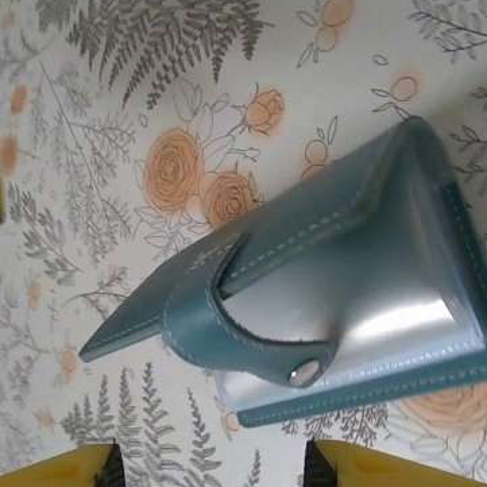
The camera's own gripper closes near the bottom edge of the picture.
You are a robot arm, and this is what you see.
Give me the fingertip distance to the wallet near x=354, y=281. (Unit: centimetres) Just the number.
8.5
